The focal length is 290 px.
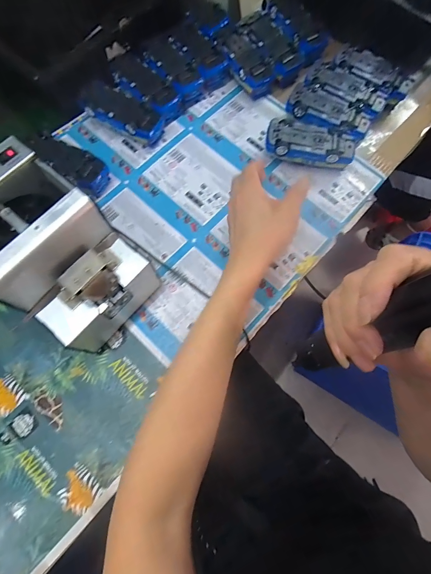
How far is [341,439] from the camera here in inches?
36.65

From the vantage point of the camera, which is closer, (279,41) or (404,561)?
(404,561)

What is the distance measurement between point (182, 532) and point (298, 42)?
0.69 meters

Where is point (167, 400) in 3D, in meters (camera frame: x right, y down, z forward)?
(-0.044, 0.104, 0.265)

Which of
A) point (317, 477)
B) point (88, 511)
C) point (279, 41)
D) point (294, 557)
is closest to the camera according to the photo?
point (88, 511)

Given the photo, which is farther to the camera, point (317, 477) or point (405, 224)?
point (405, 224)

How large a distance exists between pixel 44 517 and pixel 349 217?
53.8 cm

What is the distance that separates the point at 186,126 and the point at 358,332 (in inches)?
17.23

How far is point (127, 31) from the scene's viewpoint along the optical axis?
469 mm

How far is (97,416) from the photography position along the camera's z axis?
349 millimetres

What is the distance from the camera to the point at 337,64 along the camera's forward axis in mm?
469

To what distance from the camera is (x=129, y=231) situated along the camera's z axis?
1.384 feet

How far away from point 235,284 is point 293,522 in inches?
13.87

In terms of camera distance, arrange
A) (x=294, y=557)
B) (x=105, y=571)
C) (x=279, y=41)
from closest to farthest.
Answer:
(x=105, y=571), (x=294, y=557), (x=279, y=41)

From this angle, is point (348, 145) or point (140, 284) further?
point (348, 145)

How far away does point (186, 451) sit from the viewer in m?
0.25

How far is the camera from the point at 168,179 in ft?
1.47

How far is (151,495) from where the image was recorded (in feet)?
0.77

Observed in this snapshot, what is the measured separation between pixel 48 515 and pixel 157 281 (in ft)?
0.96

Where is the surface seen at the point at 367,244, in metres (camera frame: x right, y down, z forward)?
(0.598, -0.168, 1.141)

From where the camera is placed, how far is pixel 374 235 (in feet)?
3.64

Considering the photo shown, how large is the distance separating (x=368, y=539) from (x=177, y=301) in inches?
15.64

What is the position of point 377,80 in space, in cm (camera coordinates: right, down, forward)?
(26.0, -33.1, 46.3)
